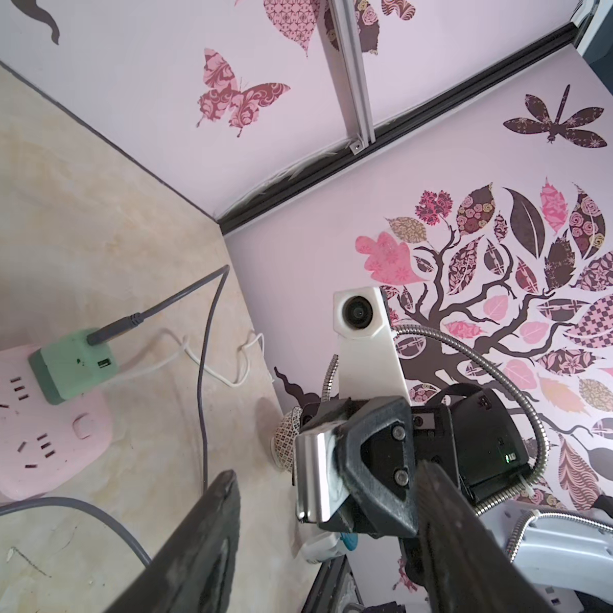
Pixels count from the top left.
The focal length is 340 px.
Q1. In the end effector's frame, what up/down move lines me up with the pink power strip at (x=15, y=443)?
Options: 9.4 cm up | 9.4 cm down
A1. 9.4 cm down

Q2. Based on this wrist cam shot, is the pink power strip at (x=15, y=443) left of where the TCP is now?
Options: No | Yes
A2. Yes

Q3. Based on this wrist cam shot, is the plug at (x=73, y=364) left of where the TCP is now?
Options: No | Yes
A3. Yes

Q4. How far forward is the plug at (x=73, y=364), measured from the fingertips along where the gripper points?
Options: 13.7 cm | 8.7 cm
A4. 13.7 cm

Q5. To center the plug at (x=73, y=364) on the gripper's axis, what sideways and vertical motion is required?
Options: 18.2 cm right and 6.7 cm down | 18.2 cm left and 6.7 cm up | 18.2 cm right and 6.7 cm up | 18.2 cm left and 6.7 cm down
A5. 18.2 cm left and 6.7 cm down

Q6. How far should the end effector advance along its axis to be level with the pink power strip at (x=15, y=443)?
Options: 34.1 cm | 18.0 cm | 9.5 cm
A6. 9.5 cm

